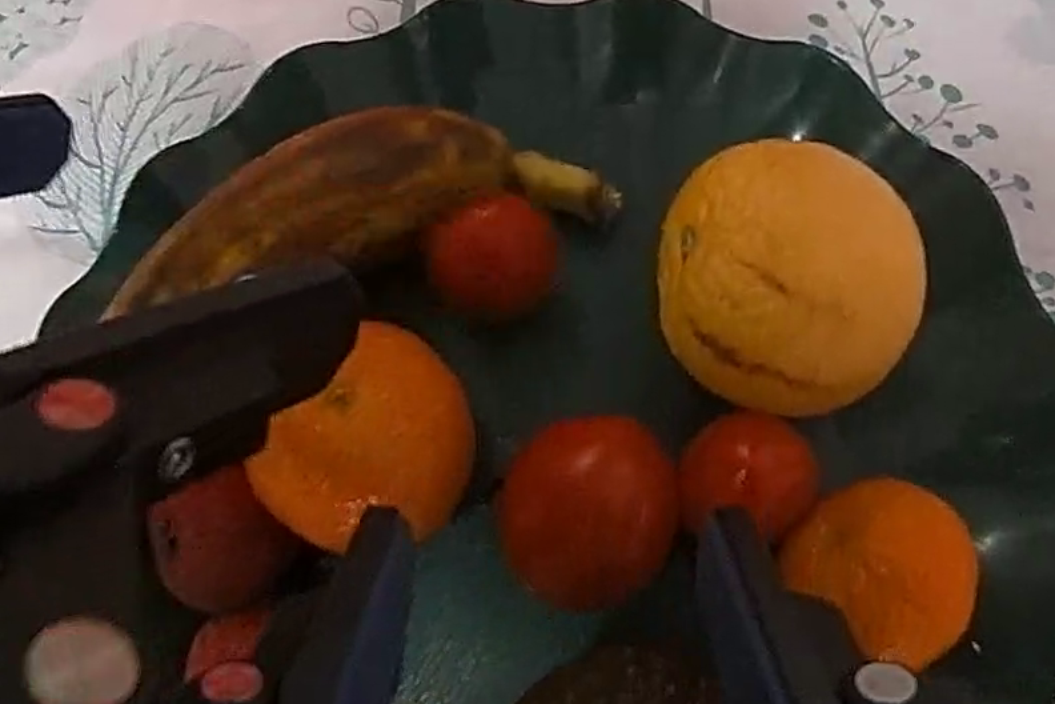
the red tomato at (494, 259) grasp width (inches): 1
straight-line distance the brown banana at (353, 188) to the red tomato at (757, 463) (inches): 4
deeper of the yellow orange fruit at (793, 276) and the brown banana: brown banana
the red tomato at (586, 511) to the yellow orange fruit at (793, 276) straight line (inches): 2
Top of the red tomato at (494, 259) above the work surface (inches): 1
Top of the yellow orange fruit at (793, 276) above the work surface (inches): 2
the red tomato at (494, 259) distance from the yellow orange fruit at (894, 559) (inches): 4
